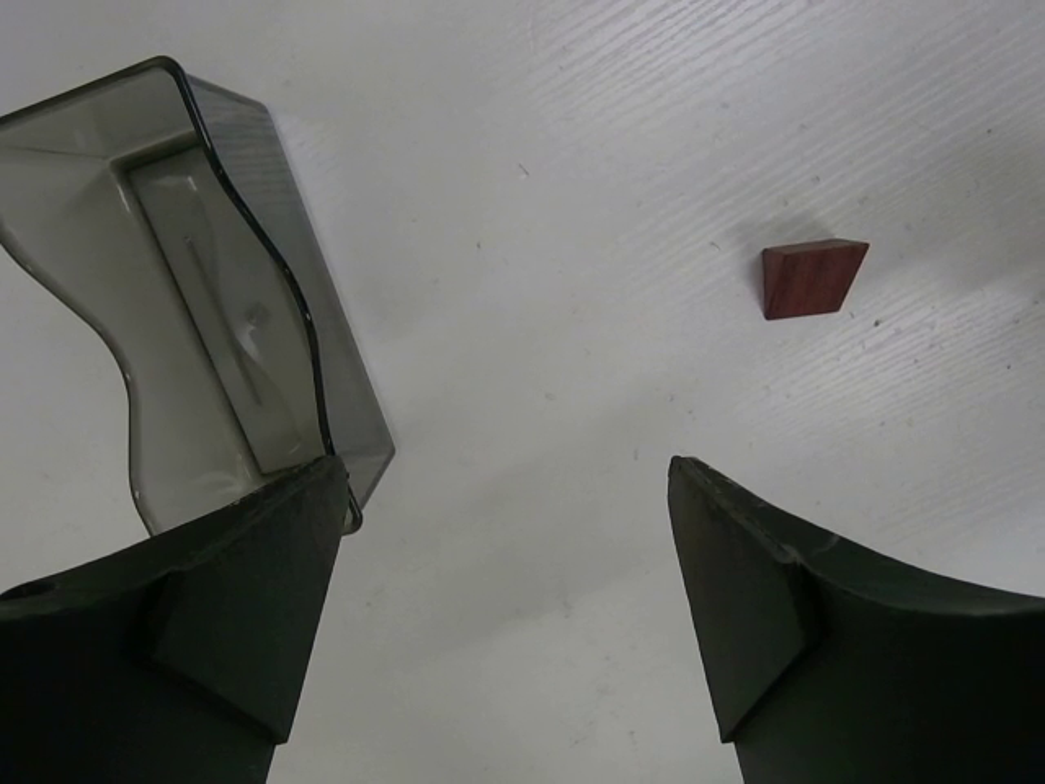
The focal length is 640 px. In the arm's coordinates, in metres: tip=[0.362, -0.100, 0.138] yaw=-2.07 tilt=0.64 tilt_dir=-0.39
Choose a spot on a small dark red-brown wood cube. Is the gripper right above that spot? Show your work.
Small dark red-brown wood cube: pixel (810, 276)
Going straight down, the gripper lands at: (537, 365)
Error right in the image ≈ 0.102 m
Error up in the image ≈ 0.038 m
Image right, in the arm's axes = (cos(yaw), sin(yaw)) = (cos(-2.07), sin(-2.07)) = (-0.479, -0.878)
Image up, in the arm's axes = (-sin(yaw), cos(yaw)) = (0.878, -0.479)
Move = error right * image right + error up * image up = 0.102 * (-0.479, -0.878) + 0.038 * (0.878, -0.479) = (-0.015, -0.108) m
Target = tip + move = (0.362, -0.100) + (-0.015, -0.108) = (0.347, -0.208) m
Length of the move = sqrt((-0.015)^2 + (-0.108)^2) = 0.109 m
Lined up (within 0.02 m)? 0.109 >= 0.02, so no
